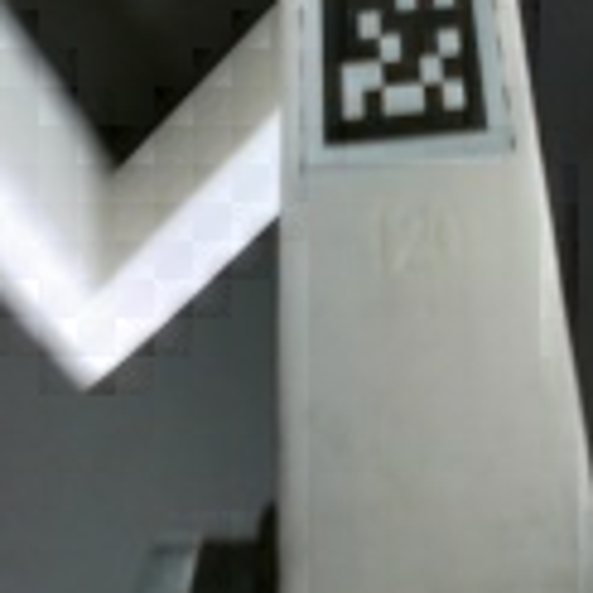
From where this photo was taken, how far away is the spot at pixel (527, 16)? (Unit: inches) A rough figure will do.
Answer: 10 in
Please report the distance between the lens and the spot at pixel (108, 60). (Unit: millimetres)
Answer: 254 mm
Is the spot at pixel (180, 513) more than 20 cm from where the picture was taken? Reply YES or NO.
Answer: YES
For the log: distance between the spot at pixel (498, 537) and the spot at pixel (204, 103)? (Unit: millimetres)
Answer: 185 mm
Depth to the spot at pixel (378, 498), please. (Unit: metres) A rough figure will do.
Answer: 0.08 m
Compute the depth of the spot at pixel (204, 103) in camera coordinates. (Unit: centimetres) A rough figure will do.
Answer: 25 cm
